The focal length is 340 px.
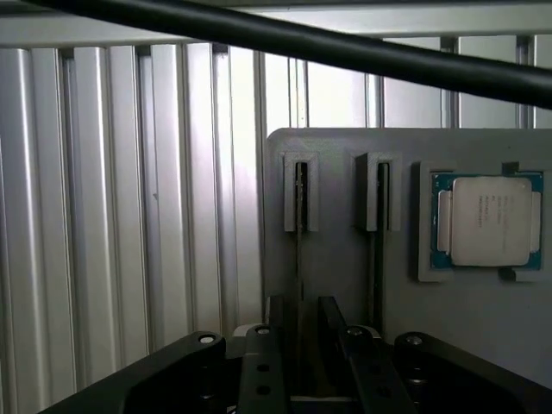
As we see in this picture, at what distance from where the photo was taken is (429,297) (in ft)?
0.565

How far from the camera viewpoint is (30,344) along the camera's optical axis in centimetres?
18.3

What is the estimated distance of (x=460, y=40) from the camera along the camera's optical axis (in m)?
0.176

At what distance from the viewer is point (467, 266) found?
0.161m

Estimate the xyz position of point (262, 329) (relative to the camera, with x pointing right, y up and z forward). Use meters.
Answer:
(-0.004, -0.041, 0.117)

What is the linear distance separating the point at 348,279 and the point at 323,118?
0.274 feet

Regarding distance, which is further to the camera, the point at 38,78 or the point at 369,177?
the point at 38,78

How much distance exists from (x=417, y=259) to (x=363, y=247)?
26mm

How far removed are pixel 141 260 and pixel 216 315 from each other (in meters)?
0.050

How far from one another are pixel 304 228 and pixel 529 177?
109 mm

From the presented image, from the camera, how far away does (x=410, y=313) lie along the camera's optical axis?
6.79 inches

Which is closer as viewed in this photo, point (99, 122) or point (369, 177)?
point (369, 177)

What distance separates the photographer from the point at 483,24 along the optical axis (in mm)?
175

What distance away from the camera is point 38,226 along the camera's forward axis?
0.592 ft

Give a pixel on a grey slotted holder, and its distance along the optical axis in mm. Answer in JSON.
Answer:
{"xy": [345, 268], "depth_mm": 171}

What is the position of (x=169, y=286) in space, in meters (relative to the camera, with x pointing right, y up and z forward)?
(-0.057, -0.041, 0.182)

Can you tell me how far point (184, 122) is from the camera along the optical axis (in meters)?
0.179
